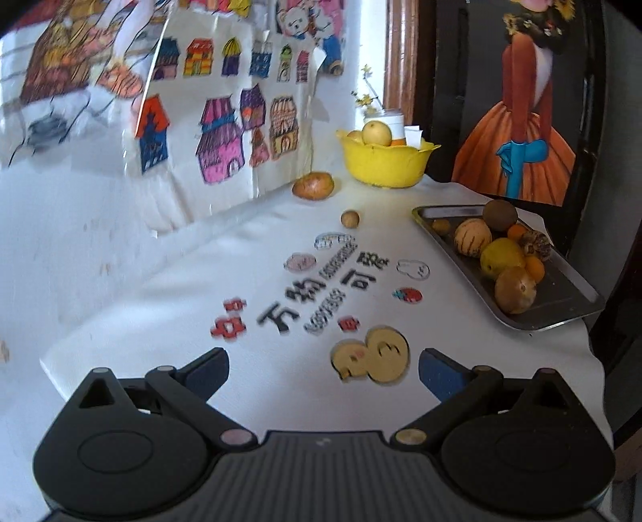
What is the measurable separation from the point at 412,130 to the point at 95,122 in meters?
0.585

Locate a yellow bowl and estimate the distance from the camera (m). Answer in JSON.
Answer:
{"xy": [383, 164], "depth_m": 0.520}

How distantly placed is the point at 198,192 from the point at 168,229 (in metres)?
0.069

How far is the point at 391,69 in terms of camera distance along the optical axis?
0.555m

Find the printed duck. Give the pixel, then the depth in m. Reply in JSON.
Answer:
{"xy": [371, 355], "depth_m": 0.231}

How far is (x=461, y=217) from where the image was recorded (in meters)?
0.471

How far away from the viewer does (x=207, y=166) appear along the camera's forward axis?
32.9cm

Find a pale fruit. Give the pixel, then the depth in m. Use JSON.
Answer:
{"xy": [376, 133], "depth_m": 0.474}

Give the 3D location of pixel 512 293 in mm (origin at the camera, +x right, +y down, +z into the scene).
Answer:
(190, 15, 255)

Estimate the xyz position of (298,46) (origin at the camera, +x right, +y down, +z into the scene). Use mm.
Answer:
(-40, -376, 376)

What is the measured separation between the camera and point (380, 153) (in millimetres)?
502

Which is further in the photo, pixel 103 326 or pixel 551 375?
pixel 103 326

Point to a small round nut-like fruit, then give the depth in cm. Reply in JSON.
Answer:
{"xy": [350, 219], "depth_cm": 41.1}

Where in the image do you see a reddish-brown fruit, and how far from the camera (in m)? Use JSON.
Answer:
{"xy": [313, 186], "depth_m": 0.481}

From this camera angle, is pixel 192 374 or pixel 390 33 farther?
pixel 390 33

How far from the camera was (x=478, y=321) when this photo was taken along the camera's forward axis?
26.5cm

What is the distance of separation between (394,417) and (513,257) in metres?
0.227

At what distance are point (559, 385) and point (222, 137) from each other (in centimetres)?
39.5

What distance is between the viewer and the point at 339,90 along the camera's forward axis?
1.805ft

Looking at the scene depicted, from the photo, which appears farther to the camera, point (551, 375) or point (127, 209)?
point (127, 209)

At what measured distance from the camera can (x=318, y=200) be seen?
0.504 metres

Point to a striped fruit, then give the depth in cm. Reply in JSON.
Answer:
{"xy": [472, 238], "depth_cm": 34.4}

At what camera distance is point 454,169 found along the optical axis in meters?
0.860
